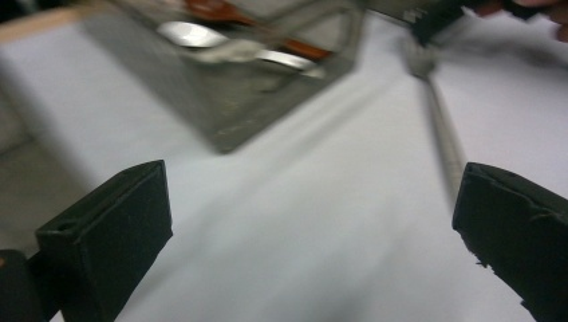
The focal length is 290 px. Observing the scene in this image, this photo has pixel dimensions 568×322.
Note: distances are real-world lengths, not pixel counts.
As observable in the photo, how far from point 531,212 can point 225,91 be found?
5.39 inches

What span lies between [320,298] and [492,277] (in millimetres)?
87

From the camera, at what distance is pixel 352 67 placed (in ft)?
0.804

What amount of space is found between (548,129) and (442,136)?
0.081m

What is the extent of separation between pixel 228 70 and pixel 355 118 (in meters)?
0.106

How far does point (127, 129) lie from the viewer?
0.209 meters

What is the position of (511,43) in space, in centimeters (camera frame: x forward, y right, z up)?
(28.2, 22.2, 11.5)

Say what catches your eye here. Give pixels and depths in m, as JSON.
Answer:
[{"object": "bin", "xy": [235, 101], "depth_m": 0.167}, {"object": "fork", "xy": [442, 126], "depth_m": 0.207}]

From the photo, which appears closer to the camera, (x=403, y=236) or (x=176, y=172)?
(x=403, y=236)

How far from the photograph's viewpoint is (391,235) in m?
0.158

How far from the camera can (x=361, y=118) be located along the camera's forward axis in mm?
215

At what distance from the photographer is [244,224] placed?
6.38 inches

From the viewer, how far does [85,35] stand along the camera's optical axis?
0.290 metres

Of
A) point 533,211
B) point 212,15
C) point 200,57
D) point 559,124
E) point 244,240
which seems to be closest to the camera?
point 533,211

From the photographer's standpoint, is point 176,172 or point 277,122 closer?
point 176,172

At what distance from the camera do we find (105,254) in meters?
0.058

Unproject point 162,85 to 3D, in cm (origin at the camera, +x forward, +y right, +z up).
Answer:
(19.6, -8.2, 5.2)

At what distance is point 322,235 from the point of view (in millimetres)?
158
